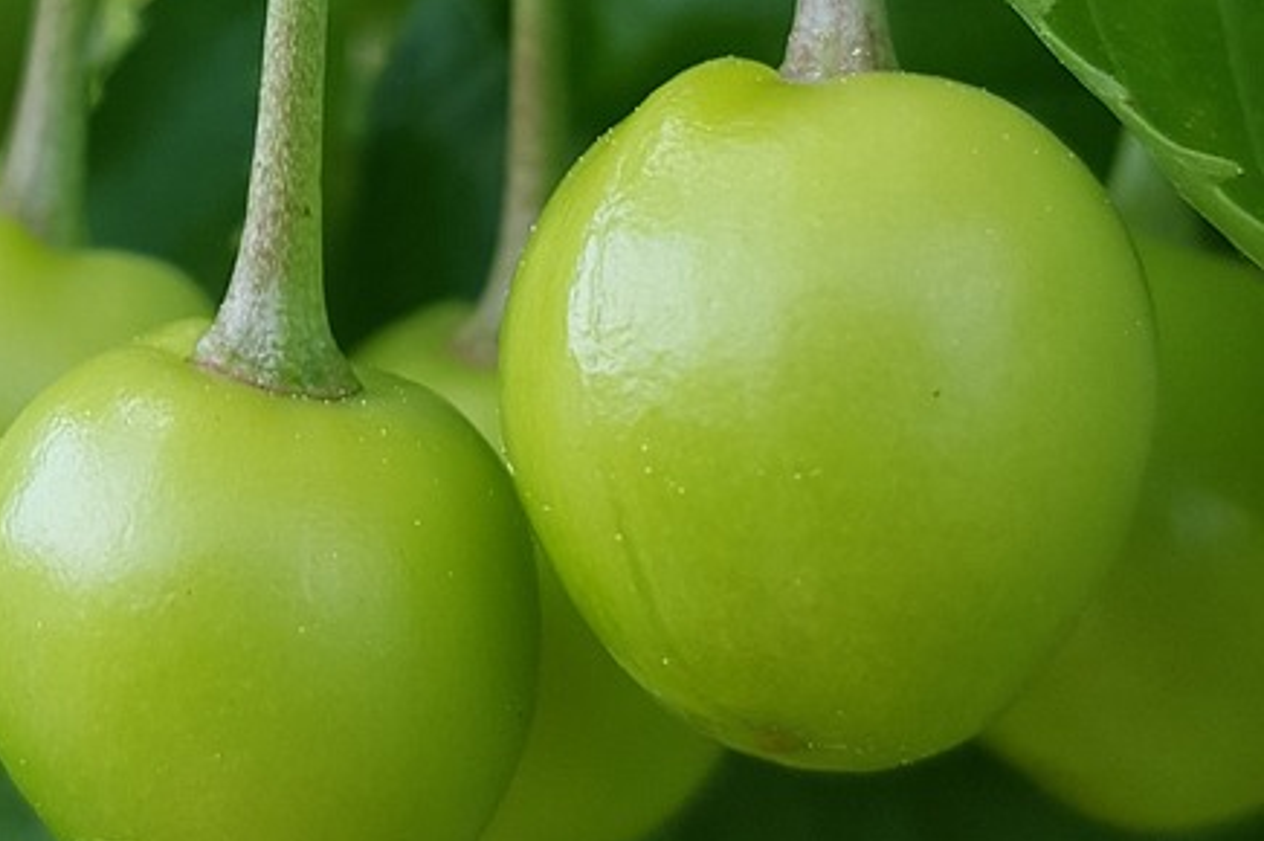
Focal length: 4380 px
Q1. Camera distance of the green cherry located at (x=830, y=407)?
A1. 4.0 inches

Q2. Find out if the surface at (x=323, y=659) is farther than 3.2 inches from the camera
A2. yes

Q3. Quick one: depth of the surface at (x=413, y=836)?
A3. 4.2 inches

Q4. The surface at (x=430, y=694) closer than 9 inches to the lens?
A4. yes

Q5. Depth of the surface at (x=818, y=218) from the viewer?
A5. 4.1 inches

Q6. How far does the surface at (x=430, y=694) sit from the green cherry located at (x=830, y=407)?
A6. 0.5 inches

